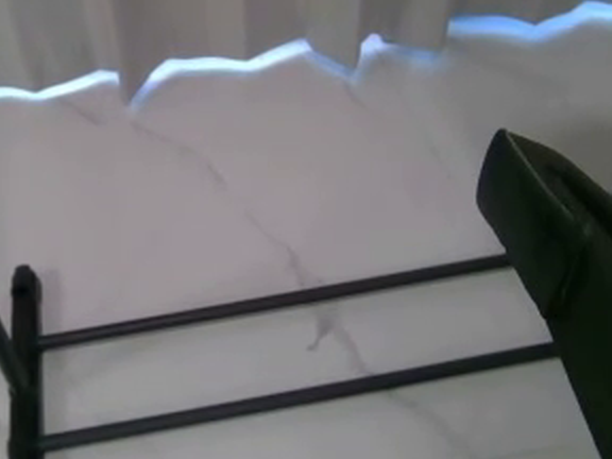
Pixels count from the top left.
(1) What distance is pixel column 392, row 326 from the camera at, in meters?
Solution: Maybe 0.952 meters.
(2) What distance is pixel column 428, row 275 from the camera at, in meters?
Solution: Maybe 1.002 meters.
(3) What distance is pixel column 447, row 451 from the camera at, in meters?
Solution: Maybe 0.843 meters.
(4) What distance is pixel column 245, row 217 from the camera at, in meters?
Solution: Maybe 1.071 meters.
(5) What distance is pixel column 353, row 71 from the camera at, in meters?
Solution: Maybe 1.325 meters.
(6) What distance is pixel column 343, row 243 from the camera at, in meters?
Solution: Maybe 1.045 meters.
